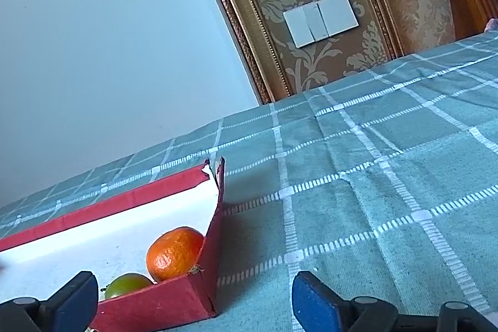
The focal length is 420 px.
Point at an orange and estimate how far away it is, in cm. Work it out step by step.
Location: (173, 254)
Edges: (147, 265), (203, 241)
Size in pixels = √((203 - 147)² + (265 - 241)²) = 61 px
True size ≈ 4.1 cm
Depth = focal length × true size / size in pixels = 420 × 4.1 / 61 = 28.2 cm
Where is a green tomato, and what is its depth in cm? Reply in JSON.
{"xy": [130, 281], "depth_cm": 25.4}
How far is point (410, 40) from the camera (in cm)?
97.2
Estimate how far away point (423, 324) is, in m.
0.083
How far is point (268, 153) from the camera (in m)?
0.471
